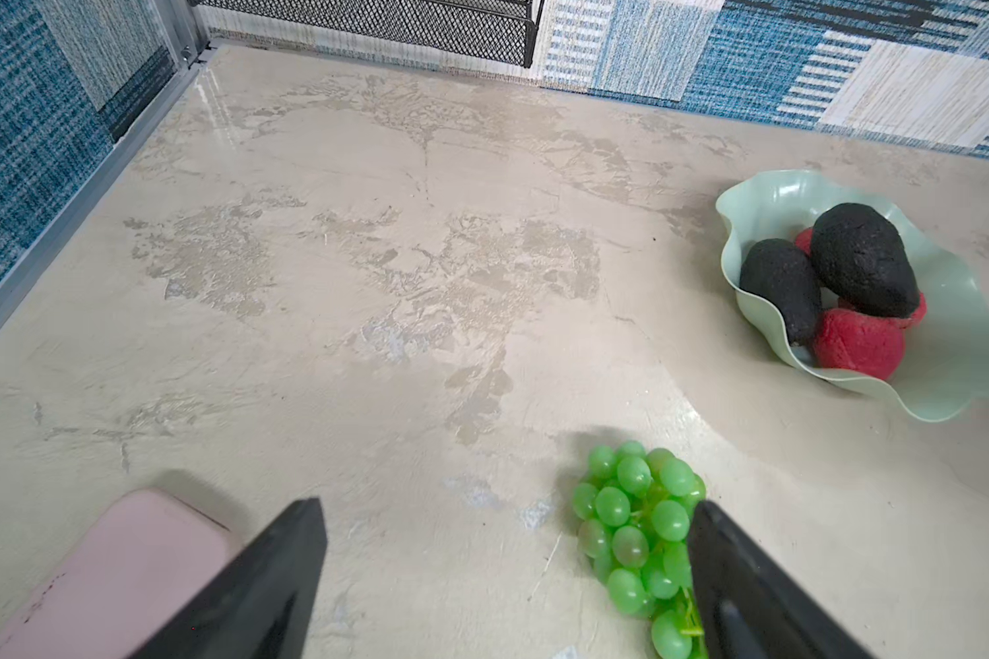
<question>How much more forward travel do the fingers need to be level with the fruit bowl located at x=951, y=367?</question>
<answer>Close to 21.7 centimeters.</answer>
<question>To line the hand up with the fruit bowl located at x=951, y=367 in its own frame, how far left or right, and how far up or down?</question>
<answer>Move 36.0 centimeters to the right and 13.3 centimeters down.</answer>
